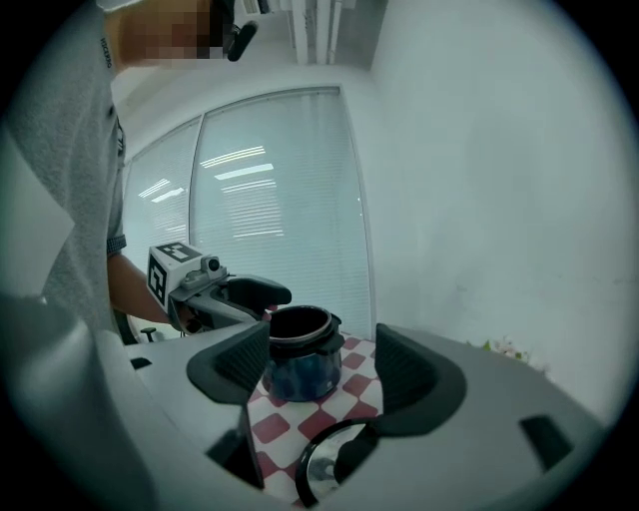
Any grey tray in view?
Nope.
how far away is the pot from the camera in this shot
Approximately 29.7 centimeters.
